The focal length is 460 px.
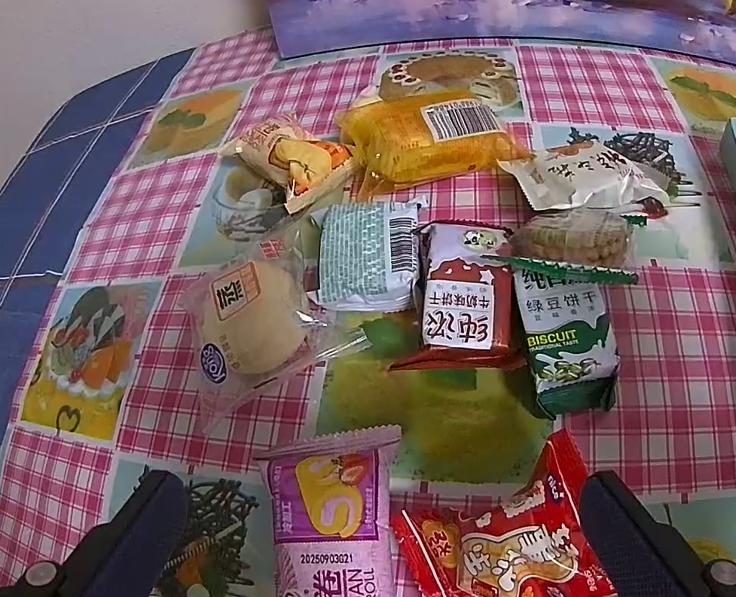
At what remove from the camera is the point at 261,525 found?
19.5 centimetres

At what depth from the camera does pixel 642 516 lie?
7.4 centimetres

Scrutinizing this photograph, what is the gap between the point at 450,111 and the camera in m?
0.249

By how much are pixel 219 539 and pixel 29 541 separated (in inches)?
6.23

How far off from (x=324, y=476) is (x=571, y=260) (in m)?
0.135

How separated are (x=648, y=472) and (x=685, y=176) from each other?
198 millimetres

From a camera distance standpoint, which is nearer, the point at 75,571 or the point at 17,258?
the point at 75,571

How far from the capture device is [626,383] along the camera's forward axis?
0.629 ft

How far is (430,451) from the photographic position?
198mm

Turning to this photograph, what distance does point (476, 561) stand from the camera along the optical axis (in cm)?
13.5

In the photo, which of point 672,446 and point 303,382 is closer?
point 672,446

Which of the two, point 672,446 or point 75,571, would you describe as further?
point 672,446

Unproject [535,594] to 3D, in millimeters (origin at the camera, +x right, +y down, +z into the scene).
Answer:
(61, 107, 135)

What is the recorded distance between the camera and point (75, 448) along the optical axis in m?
0.242

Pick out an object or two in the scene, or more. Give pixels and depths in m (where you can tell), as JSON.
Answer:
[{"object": "clear-wrapped bun", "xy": [249, 318]}, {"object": "green biscuit packet", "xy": [567, 335], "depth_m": 0.186}, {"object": "yellow packet", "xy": [428, 137], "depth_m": 0.246}, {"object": "red-and-white packet", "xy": [456, 303], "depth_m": 0.204}, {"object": "red peanut packet", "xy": [515, 551], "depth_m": 0.129}, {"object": "pink Swiss roll packet", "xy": [334, 548], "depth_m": 0.151}]

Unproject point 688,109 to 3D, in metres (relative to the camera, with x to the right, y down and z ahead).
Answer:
(0.249, -0.157, 0.279)

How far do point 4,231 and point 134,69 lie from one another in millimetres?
298

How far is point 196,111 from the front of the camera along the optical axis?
41.5cm
